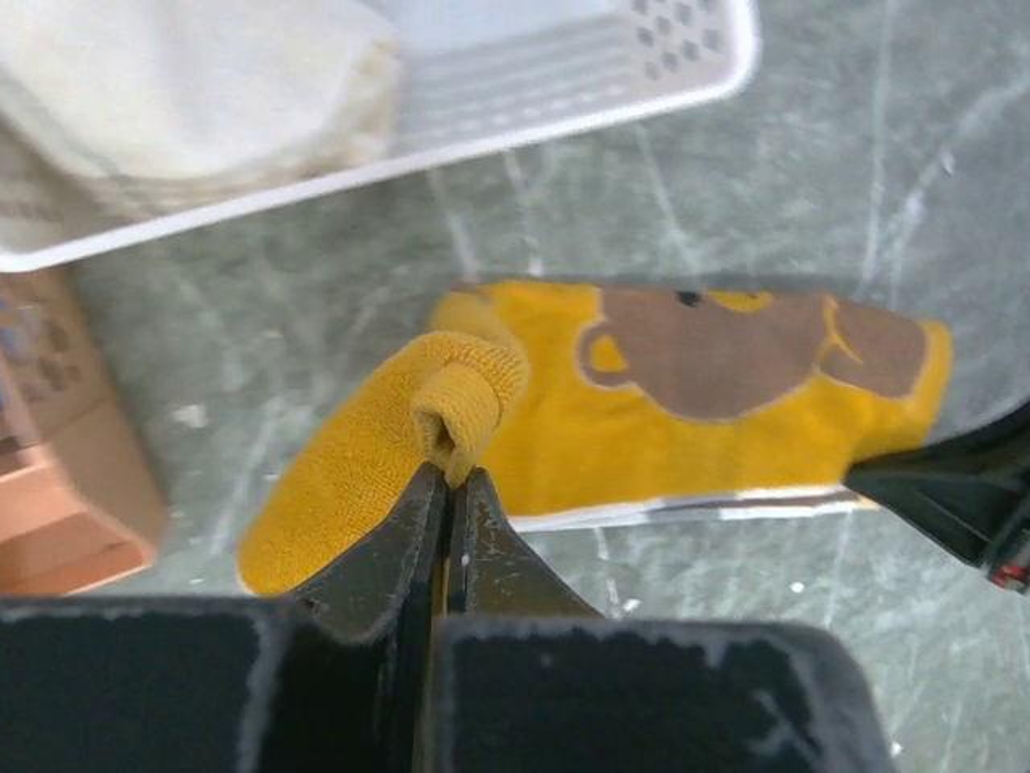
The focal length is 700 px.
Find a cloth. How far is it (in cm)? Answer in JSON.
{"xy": [700, 395], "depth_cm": 37.9}
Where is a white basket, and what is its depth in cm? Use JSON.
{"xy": [530, 71], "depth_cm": 32.9}
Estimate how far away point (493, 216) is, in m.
0.34
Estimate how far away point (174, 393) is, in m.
0.32
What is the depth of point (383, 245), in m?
0.33
